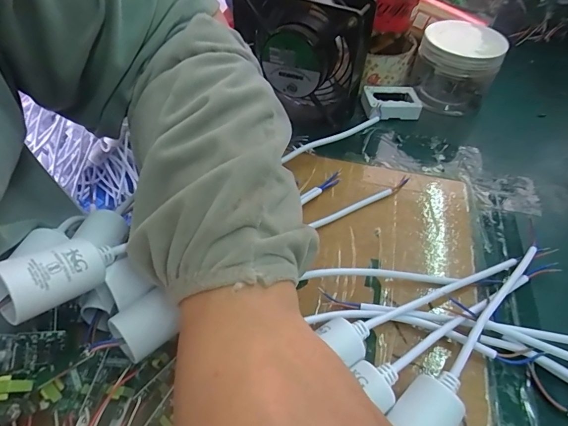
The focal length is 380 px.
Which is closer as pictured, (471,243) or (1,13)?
(1,13)

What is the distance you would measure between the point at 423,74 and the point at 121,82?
336 millimetres

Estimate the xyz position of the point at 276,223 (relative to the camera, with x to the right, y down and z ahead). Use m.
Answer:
(-0.004, 0.005, 0.199)

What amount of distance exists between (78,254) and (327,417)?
139 mm

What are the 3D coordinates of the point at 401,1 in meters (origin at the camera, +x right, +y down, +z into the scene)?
(0.110, -0.198, 0.357)

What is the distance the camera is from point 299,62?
0.34 meters

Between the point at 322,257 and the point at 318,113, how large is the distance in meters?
0.16

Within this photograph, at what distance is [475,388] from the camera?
226 mm

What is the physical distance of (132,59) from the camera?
0.776 ft

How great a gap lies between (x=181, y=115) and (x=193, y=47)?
0.162 feet

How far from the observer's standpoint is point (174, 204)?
0.606ft

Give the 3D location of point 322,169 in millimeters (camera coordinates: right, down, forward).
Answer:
(35, -40, 347)

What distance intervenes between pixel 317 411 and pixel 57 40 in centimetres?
23.1

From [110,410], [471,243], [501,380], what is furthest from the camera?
[471,243]

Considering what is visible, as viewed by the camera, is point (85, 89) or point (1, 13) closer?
point (1, 13)

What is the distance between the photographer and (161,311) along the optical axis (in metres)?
0.20

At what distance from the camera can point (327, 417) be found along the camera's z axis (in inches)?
5.55

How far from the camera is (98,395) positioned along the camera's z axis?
7.81 inches

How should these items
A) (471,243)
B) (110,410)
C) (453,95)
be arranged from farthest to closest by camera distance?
(453,95) > (471,243) > (110,410)

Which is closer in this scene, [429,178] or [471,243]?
[471,243]

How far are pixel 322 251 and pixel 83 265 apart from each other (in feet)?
0.52

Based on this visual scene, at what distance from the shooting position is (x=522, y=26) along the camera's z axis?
0.54 m

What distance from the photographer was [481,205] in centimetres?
32.7
